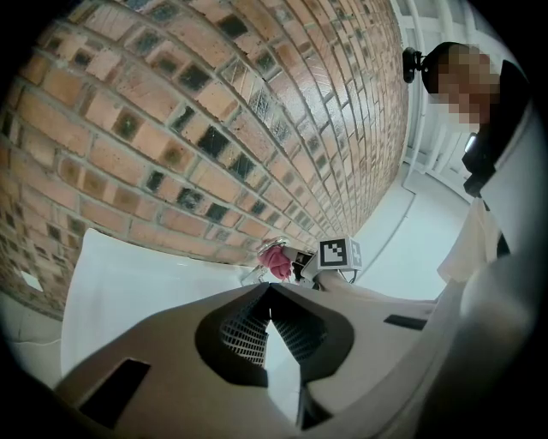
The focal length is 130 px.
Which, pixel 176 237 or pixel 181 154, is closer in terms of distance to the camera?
pixel 181 154

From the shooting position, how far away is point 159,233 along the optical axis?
238 mm

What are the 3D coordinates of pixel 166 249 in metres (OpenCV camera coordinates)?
(-0.274, 0.083, 0.270)

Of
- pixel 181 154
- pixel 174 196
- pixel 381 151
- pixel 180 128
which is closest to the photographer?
pixel 180 128

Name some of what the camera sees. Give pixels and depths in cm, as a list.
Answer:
- cloth (274,260): 34.5 cm

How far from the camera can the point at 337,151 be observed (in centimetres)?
39.8

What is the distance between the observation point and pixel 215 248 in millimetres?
361

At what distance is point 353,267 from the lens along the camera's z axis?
0.668ft

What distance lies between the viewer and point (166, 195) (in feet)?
0.686

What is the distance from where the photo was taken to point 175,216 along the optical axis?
24.3cm

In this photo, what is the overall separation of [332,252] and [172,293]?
39.2cm

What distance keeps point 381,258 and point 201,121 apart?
1881 millimetres

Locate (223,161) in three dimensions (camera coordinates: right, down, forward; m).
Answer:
(-0.100, -0.113, 0.236)

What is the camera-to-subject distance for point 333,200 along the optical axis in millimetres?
586

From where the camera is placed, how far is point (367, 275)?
1255 millimetres

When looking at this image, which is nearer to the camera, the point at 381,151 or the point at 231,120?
the point at 231,120

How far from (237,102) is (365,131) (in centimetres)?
54.3

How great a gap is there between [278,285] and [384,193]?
1.875 m
